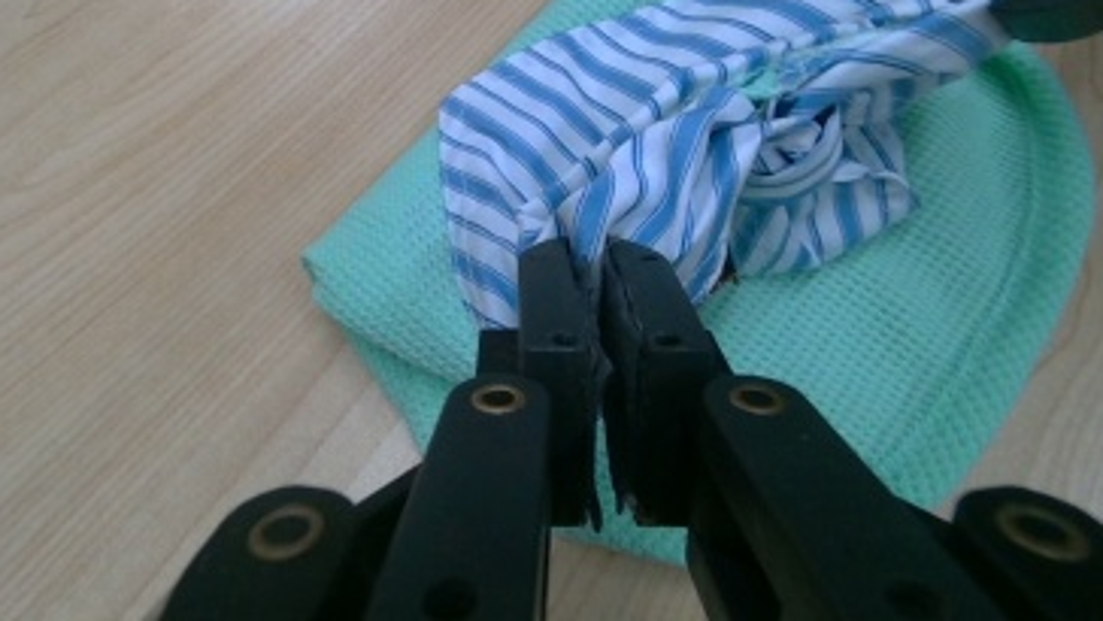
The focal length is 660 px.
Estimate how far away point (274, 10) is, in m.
0.197
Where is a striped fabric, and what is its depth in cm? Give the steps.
Location: (680, 128)
Edges: (450, 220), (972, 65)
Apparent span = sqrt((972 - 450)^2 + (220 - 65)^2) = 545 px
Actual span: about 9.6 cm
Depth = focal length * actual span / apparent span = 660 * 9.6 / 545 = 11.6 cm
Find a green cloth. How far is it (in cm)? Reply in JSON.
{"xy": [904, 331], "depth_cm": 15.3}
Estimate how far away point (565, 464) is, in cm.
7.8
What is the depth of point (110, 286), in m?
0.162
